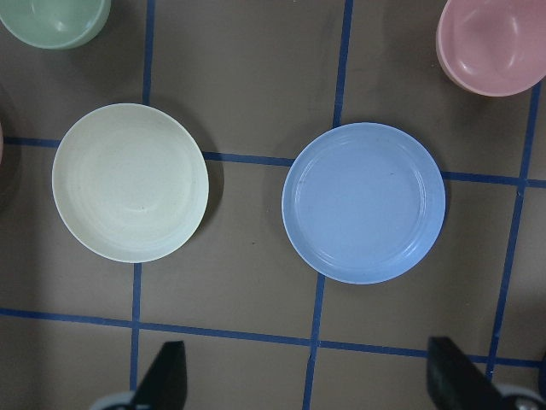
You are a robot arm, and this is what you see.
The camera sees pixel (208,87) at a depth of 500 mm.
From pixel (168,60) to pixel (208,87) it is 61 mm.
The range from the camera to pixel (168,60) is 497 mm.
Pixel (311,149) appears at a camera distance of 492 mm.
